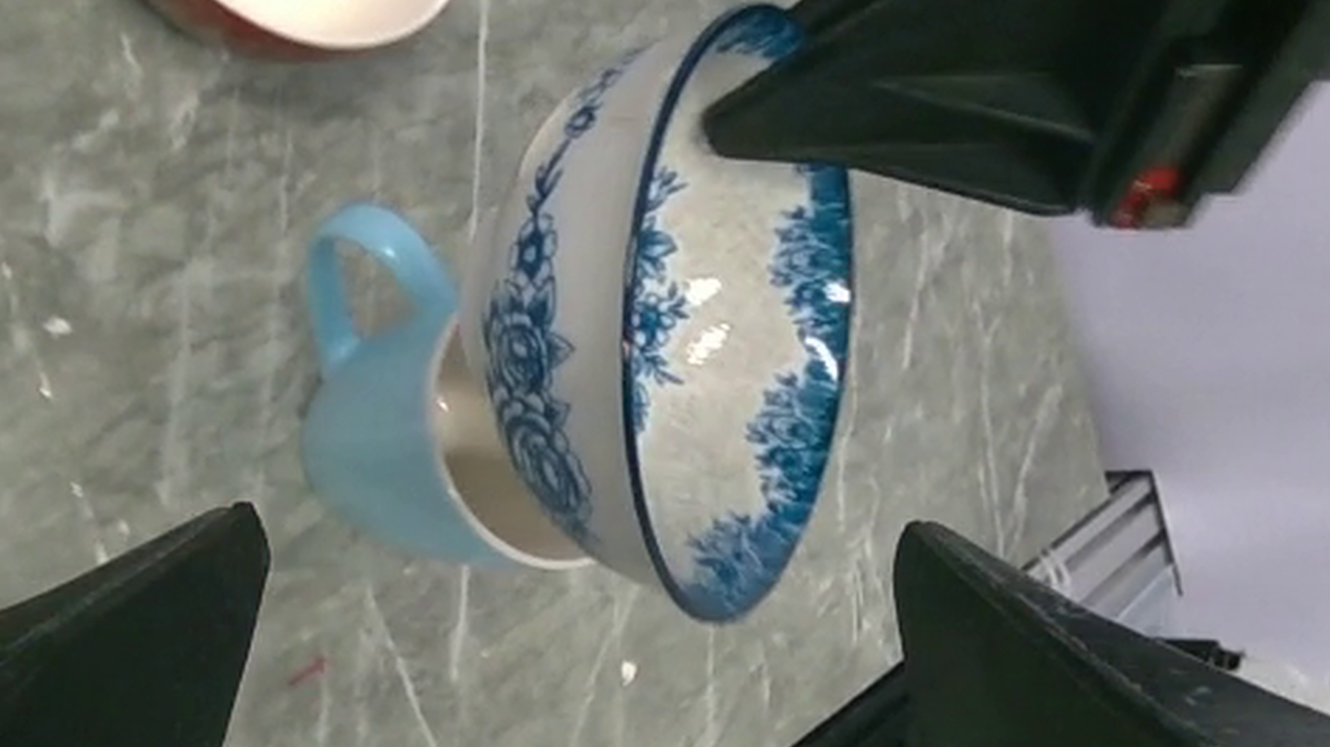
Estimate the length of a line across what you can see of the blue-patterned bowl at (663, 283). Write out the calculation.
Physical span ≈ 9.0 cm
Opposite edges: (636, 575), (680, 38)
Apparent span = √((680 − 636)² + (575 − 38)²) = 539 px
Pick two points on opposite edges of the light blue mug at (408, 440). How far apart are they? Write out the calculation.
Physical span ≈ 9.9 cm
Opposite edges: (313, 244), (469, 563)
Apparent span = √((469 − 313)² + (563 − 244)²) = 355 px
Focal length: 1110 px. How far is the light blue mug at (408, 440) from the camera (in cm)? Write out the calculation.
Depth = focal length × physical span ÷ apparent span = 1110 × 9.9 ÷ 355 = 31.0 cm
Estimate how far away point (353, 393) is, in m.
0.322
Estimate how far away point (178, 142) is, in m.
0.345
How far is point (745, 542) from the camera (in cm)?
24.2
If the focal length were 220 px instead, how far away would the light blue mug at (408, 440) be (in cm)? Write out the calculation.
Depth = focal length × physical span ÷ apparent span = 220 × 9.9 ÷ 355 = 6.1 cm
